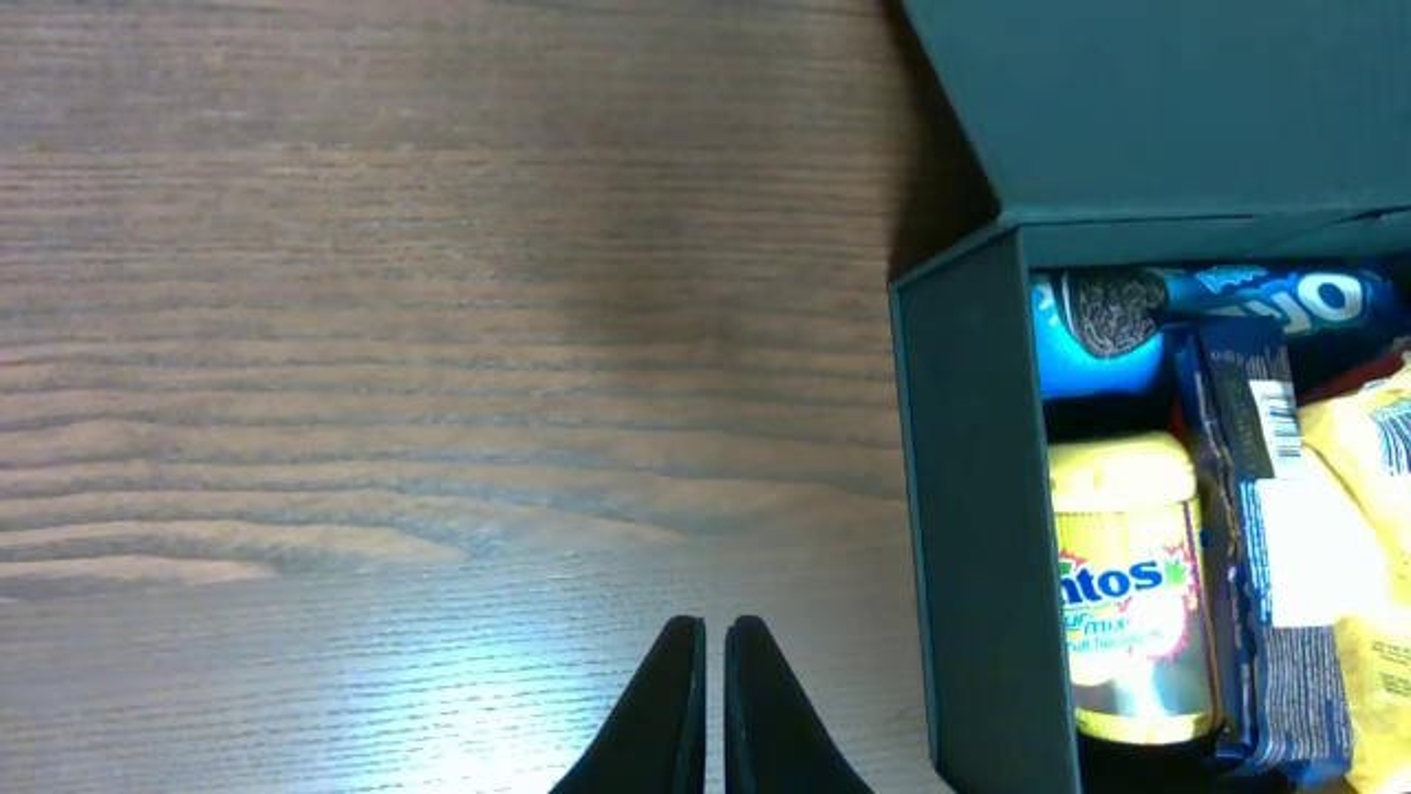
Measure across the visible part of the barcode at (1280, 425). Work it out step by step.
Physical size ≈ 3.0 cm
Opposite edges: (1269, 380), (1294, 478)
Apparent size = √((1294 - 1269)² + (478 - 380)²) = 101 px
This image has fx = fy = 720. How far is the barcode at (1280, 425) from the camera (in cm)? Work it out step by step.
Distance = focal length × physical size / apparent size = 720 × 3.0 / 101 = 21.4 cm
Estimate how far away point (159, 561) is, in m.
0.229
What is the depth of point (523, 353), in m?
0.249
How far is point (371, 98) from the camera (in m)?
0.247
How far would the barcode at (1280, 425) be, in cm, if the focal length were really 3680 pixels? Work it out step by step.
Distance = focal length × physical size / apparent size = 3680 × 3.0 / 101 = 109.3 cm
